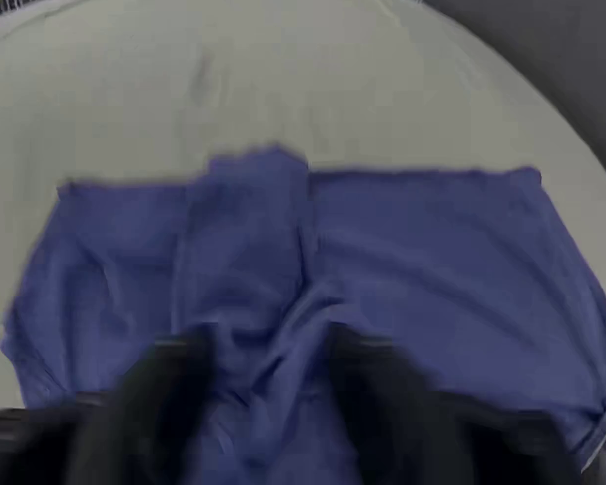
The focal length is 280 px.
Camera-to-point at column 258, row 74 range?
29cm

Which of the point at column 260, row 178 and the point at column 494, row 67 is at the greater distance from the camera?
the point at column 494, row 67

What's the range from the camera to the point at column 357, row 330?
16cm

The point at column 484, row 362 is how far from the camera?
17cm

Camera-to-point at column 167, row 130 range?
22cm

camera to the point at column 377, row 76 distance pls
34cm

how far is it the point at column 260, row 178 to the point at column 494, row 67
78cm

